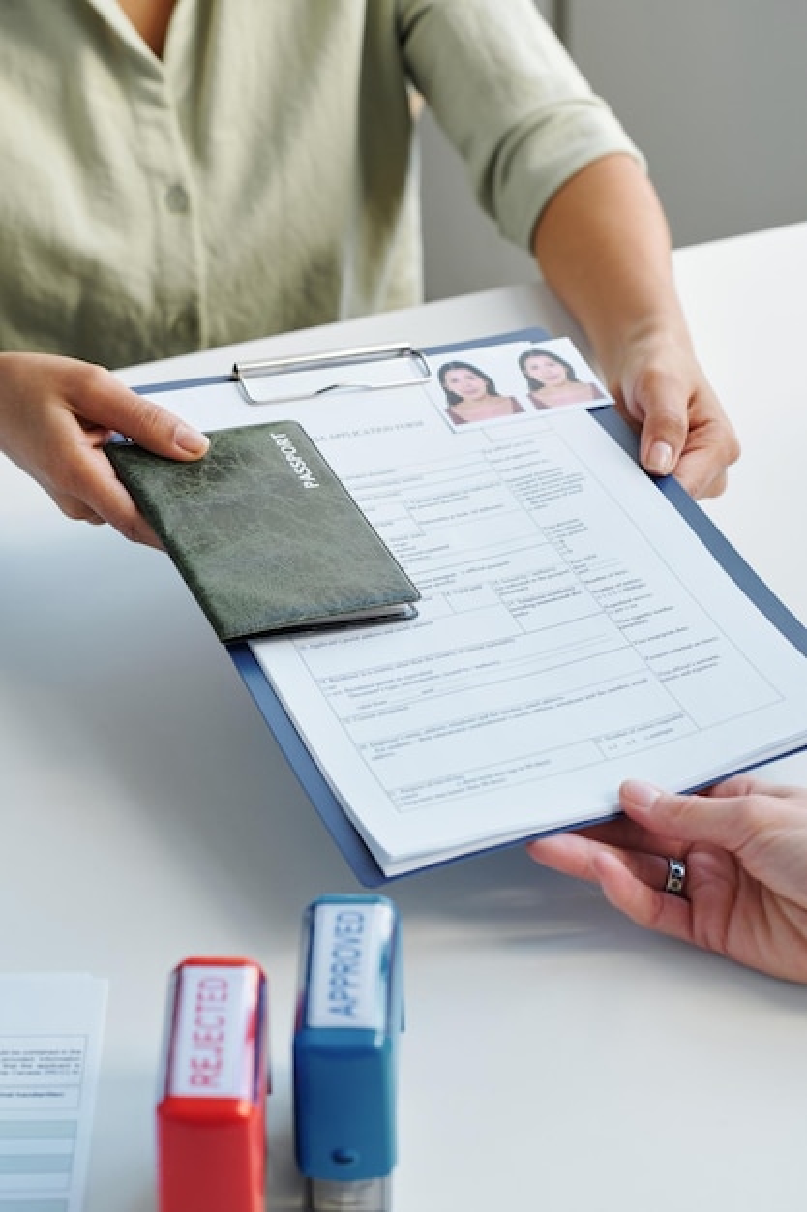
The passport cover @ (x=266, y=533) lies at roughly 44.1 in from the camera.
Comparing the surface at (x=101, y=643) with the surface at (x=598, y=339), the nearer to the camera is the surface at (x=101, y=643).
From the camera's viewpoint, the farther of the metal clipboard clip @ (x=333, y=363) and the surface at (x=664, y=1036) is the metal clipboard clip @ (x=333, y=363).
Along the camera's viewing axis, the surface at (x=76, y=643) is 46.2 in out.
